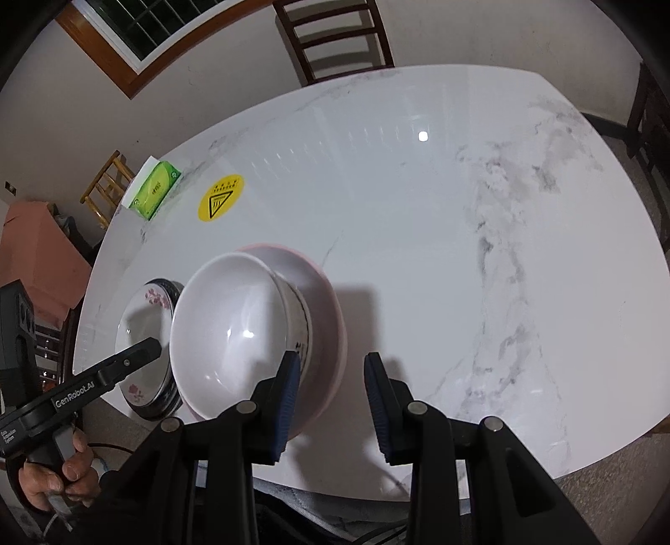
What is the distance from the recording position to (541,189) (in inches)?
8.27

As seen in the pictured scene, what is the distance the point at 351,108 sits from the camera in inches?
14.35

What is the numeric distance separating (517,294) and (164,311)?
419mm

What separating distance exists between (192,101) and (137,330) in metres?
1.165

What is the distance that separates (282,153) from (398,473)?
443 millimetres

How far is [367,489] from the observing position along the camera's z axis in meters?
0.173

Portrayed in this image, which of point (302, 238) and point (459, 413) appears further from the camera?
point (302, 238)

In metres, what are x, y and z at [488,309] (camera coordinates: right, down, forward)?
(0.138, 0.017, 0.196)

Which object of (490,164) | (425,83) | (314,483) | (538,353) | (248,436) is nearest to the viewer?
(248,436)

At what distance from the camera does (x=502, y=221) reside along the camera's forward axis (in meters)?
0.216

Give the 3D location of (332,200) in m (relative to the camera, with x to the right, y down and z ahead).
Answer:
(0.002, -0.107, 0.294)

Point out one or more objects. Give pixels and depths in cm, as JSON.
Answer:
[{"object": "white bowl", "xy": [235, 330], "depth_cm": 20.5}, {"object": "rose plate", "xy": [142, 318], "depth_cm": 31.6}, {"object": "pink bowl", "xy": [327, 302], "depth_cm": 16.1}]

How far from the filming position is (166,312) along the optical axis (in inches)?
11.92

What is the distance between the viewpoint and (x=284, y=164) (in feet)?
1.161

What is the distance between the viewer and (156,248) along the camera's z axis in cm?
40.2

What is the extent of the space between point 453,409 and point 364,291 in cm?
13.4

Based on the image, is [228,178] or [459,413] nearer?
[459,413]

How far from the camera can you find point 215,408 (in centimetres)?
15.5
